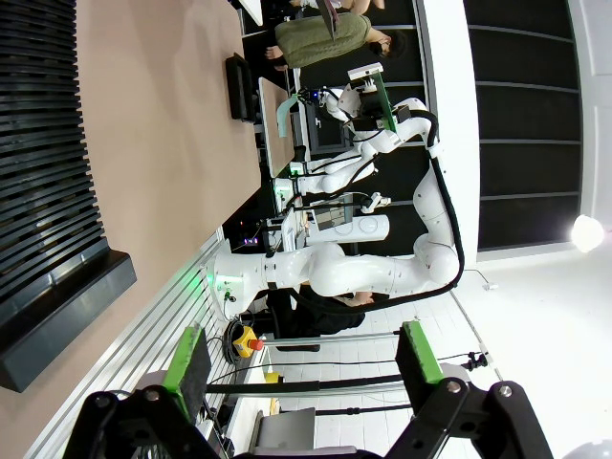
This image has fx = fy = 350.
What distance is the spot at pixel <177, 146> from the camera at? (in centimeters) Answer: 53
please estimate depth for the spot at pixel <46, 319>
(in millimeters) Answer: 190
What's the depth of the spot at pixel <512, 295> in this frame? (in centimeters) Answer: 399
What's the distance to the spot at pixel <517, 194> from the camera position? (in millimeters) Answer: 4697
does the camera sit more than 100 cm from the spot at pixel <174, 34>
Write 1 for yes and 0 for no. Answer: 0
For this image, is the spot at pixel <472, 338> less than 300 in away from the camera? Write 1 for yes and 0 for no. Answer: 1
